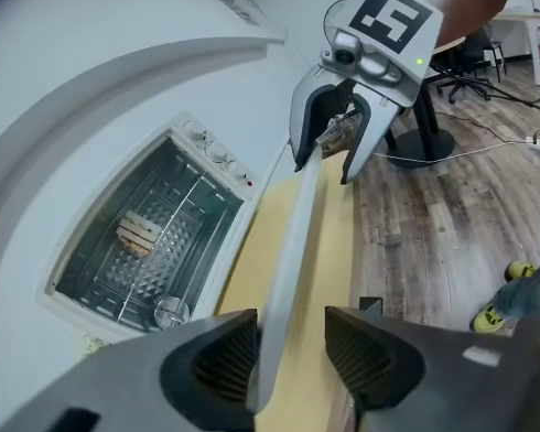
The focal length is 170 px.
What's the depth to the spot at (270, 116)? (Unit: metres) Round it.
1.19 metres.
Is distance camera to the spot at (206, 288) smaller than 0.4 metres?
Yes.
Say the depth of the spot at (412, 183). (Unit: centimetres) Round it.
88 centimetres.
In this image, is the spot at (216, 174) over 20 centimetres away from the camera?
Yes.
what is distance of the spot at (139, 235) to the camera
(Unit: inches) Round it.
12 inches.
